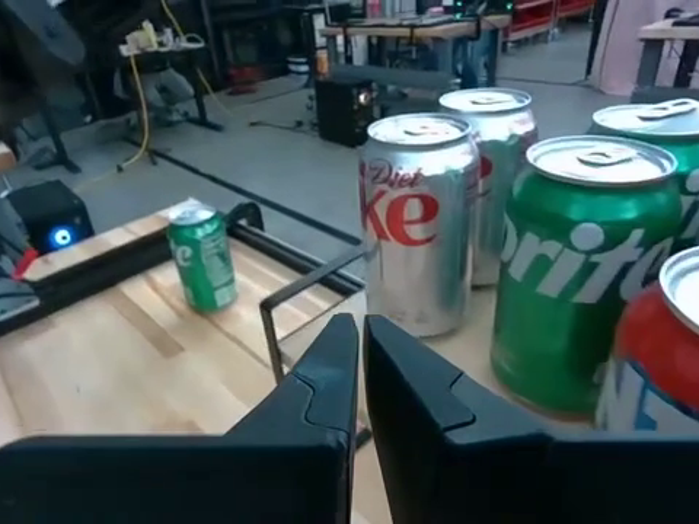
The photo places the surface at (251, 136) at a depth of 409 centimetres.
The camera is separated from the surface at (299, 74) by 555 centimetres.
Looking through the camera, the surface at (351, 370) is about 8 centimetres away.
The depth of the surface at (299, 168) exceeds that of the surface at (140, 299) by 270 centimetres.
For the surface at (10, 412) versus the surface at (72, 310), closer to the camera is the surface at (10, 412).
